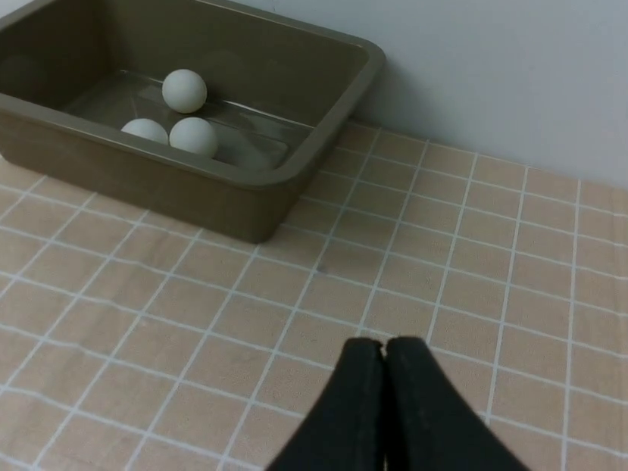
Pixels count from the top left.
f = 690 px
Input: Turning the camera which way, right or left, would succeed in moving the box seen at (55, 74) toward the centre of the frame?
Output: left
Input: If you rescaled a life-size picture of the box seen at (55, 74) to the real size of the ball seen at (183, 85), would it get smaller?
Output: yes
